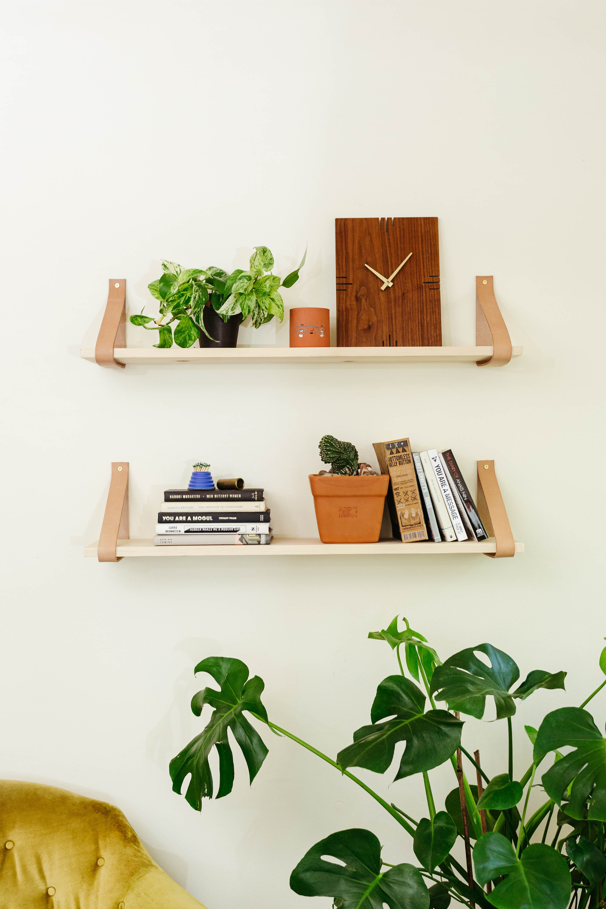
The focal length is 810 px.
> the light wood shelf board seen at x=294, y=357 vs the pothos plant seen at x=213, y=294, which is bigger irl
light wood shelf board
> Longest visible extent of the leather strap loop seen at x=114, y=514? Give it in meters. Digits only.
0.22
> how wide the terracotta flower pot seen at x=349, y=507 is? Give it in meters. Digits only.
0.14
